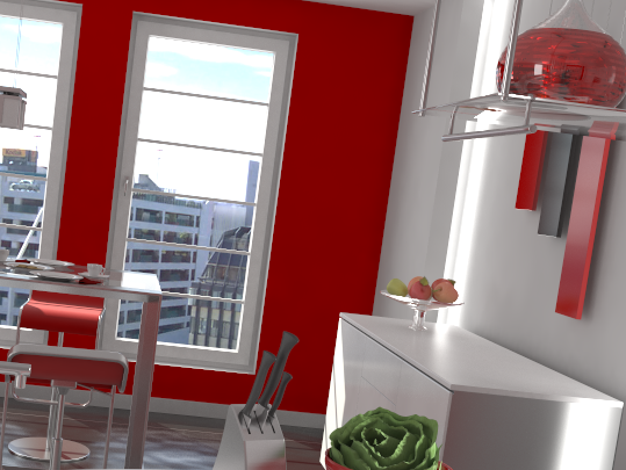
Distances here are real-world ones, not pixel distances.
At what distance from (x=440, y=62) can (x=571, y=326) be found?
6.72 ft

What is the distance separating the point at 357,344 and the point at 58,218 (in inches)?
92.6

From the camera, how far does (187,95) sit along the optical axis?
6.35 meters

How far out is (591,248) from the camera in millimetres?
4067

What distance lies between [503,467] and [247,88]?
3496 millimetres

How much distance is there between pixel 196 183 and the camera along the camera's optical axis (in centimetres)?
639

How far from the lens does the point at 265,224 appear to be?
6.47m

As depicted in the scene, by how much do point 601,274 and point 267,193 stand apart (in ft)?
9.18

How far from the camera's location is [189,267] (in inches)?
253

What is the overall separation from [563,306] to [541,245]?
51 centimetres

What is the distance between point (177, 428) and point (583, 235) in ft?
9.28

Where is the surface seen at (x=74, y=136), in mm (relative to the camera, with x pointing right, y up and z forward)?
(-1426, 593, 6120)

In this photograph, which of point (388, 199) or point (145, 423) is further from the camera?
point (388, 199)

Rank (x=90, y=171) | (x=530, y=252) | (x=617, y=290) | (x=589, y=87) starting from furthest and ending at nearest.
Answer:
(x=90, y=171), (x=530, y=252), (x=617, y=290), (x=589, y=87)

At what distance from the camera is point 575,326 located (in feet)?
13.8

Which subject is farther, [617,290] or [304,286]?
[304,286]

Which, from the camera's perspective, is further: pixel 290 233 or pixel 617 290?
pixel 290 233

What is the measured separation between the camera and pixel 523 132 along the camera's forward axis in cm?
161

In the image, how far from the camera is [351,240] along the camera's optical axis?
646cm

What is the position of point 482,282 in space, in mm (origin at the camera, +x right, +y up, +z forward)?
(849, -244, 5294)

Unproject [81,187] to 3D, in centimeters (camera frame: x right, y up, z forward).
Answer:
(-139, 29, 615)

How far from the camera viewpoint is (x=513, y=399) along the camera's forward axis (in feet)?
11.6

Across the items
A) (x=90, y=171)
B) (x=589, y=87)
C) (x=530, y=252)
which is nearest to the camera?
(x=589, y=87)
